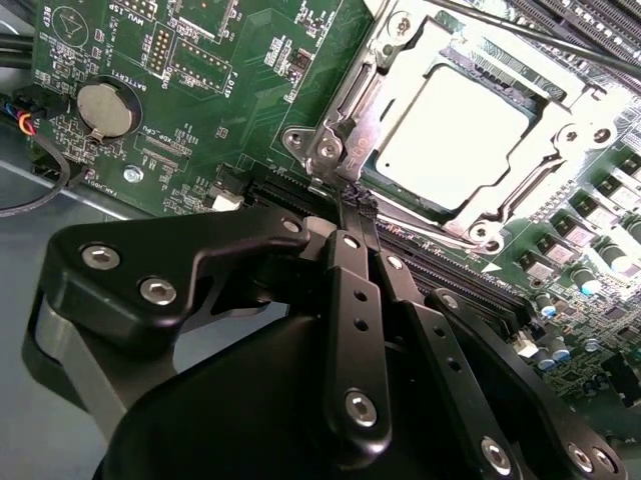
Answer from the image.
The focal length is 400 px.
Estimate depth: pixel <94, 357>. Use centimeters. Approx. 6.5 cm
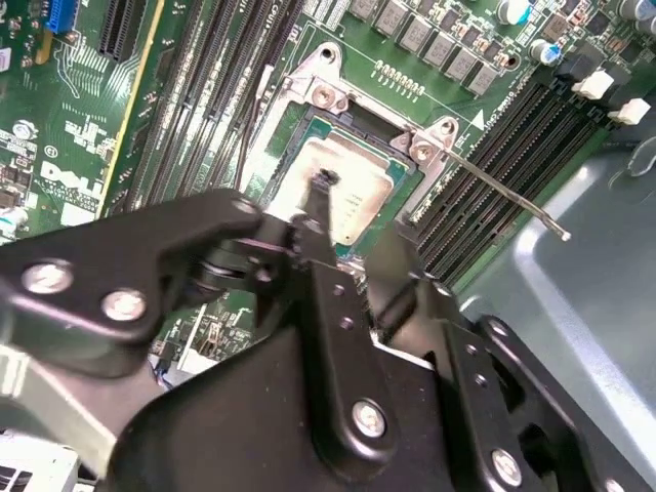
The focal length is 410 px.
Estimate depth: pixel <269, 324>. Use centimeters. Approx. 10.1 cm
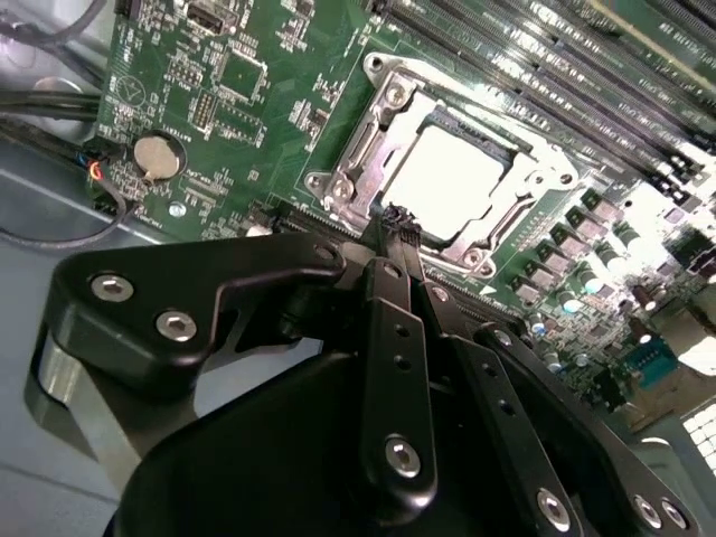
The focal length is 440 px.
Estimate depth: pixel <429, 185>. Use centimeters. Approx. 18.8 cm
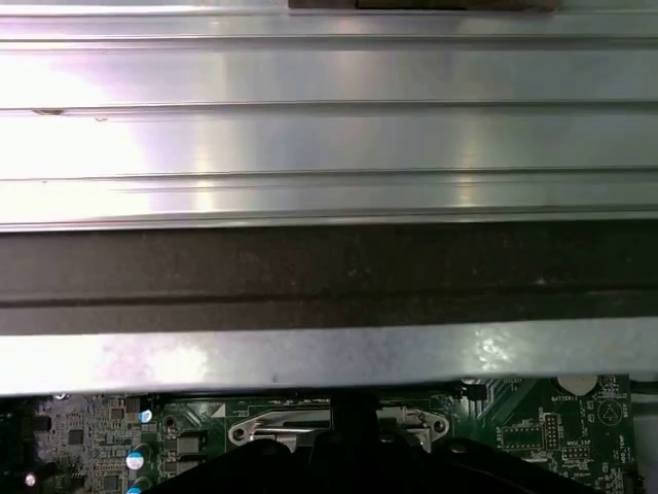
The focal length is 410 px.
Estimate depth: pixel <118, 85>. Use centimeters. Approx. 22.7 cm
